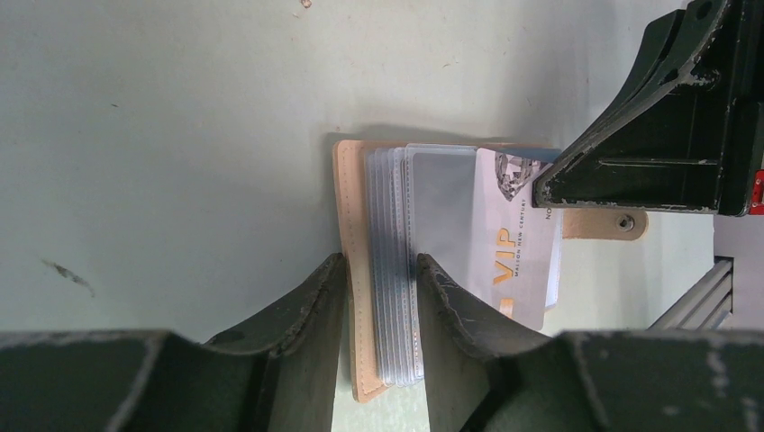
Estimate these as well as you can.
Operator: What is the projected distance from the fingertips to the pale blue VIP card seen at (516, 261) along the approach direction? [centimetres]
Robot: 2.6 centimeters
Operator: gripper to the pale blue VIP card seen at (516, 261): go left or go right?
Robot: right
